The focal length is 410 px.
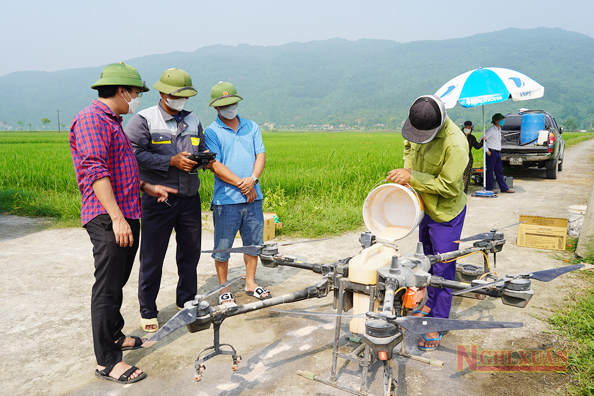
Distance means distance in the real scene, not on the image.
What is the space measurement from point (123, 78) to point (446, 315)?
9.26 feet

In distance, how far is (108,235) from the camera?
2.53 meters

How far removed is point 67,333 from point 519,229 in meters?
5.20

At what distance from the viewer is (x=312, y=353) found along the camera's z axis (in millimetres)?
2893

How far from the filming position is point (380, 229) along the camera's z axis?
116 inches

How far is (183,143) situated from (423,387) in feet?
8.21

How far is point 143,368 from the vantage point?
276cm

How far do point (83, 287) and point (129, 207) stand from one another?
197 cm

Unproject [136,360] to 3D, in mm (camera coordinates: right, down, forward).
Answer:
(-1129, 1139, 2865)

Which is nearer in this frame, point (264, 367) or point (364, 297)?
point (364, 297)

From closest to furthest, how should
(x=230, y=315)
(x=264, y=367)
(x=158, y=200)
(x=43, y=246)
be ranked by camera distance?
1. (x=230, y=315)
2. (x=264, y=367)
3. (x=158, y=200)
4. (x=43, y=246)

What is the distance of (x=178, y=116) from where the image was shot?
11.1 ft

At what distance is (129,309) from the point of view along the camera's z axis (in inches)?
145

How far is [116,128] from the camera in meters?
2.65

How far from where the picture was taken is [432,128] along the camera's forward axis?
2.66 m

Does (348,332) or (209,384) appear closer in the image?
(209,384)

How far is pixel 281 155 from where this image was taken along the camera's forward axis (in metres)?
14.5

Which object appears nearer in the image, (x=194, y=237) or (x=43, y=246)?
(x=194, y=237)

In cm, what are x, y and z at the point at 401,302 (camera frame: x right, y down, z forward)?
(57, 56, 220)

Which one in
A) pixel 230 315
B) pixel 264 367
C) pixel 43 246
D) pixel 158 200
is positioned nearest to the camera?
pixel 230 315

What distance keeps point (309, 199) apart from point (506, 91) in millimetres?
4489

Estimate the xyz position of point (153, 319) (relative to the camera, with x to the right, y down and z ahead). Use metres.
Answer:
(-1.16, 0.98, 3.30)

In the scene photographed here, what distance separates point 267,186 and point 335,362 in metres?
5.37
